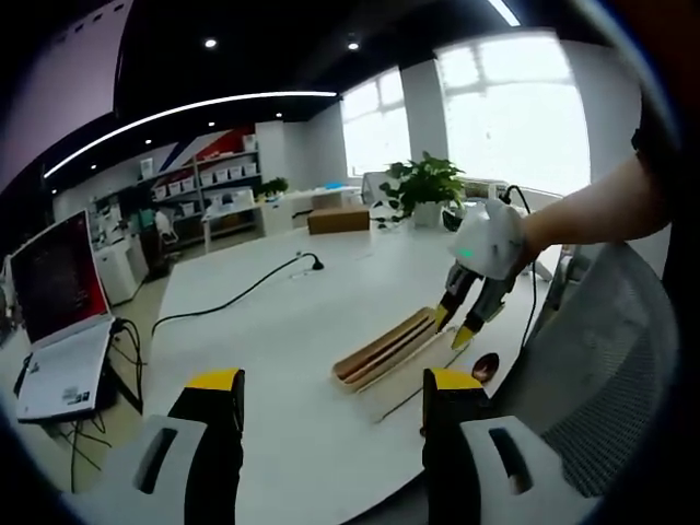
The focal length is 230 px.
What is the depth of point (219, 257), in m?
0.982
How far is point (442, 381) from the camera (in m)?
0.092
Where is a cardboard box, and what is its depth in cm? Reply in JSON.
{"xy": [353, 218], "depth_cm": 110.0}
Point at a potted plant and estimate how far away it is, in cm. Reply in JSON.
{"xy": [429, 185], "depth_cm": 99.2}
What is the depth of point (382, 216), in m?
1.077
